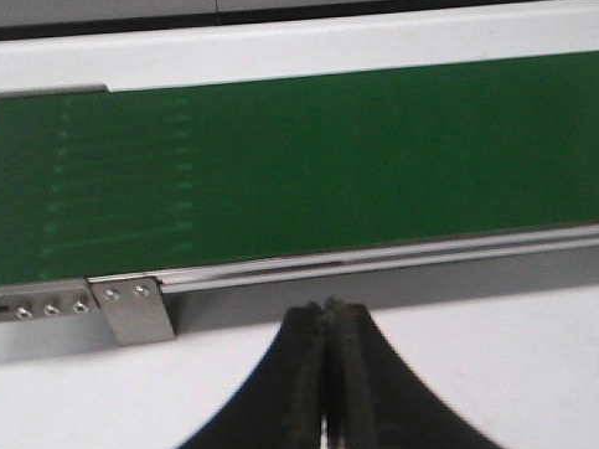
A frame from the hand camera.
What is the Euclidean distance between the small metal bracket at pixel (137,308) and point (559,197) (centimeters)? 25.5 cm.
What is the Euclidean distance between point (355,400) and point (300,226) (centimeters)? 26.7 cm.
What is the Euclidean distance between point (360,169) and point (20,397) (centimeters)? 24.0 cm.
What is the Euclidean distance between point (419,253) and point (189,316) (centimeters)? 15.4 cm.
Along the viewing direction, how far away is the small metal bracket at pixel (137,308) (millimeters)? 351 mm.
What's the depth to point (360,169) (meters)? 0.376 m.
